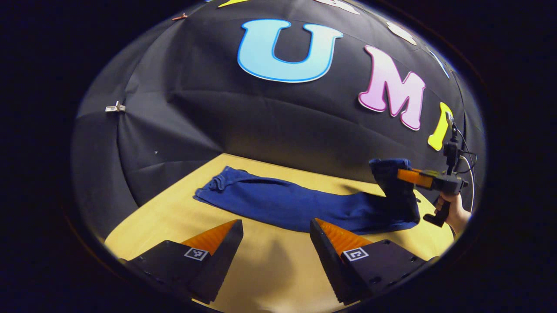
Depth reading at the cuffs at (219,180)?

31.7 centimeters

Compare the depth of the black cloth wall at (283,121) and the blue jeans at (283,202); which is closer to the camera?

the blue jeans

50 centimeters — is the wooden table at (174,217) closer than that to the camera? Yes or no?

yes

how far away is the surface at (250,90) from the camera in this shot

38.7 centimeters

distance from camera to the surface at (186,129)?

48.3 centimeters

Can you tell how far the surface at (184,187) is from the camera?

33.3 centimeters

